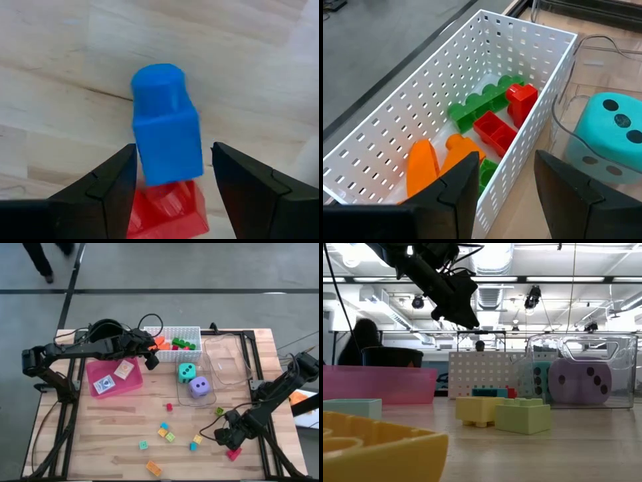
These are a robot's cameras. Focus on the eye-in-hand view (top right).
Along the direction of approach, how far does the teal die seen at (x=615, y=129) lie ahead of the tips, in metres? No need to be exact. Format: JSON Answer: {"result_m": 0.11}
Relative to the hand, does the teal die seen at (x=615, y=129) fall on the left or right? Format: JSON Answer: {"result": "right"}
